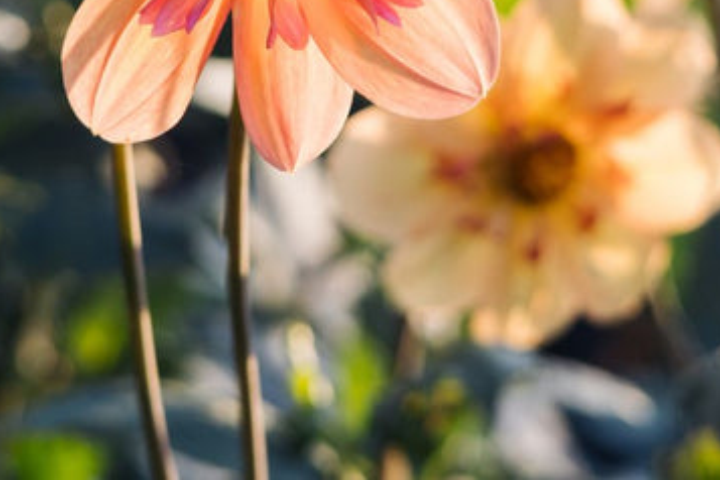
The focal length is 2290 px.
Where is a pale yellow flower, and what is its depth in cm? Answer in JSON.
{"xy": [543, 170], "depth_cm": 49.9}
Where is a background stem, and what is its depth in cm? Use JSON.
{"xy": [241, 305], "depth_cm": 37.0}
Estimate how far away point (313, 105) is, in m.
0.37
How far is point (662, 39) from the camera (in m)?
0.50
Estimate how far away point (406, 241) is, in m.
0.49
